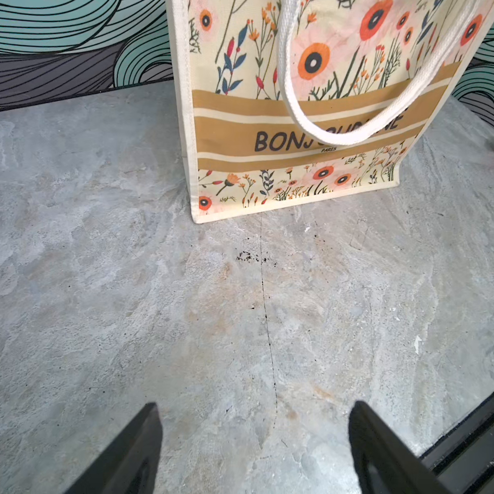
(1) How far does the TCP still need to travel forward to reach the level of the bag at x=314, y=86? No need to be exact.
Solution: 241 mm
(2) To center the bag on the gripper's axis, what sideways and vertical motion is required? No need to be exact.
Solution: 56 mm right and 101 mm up
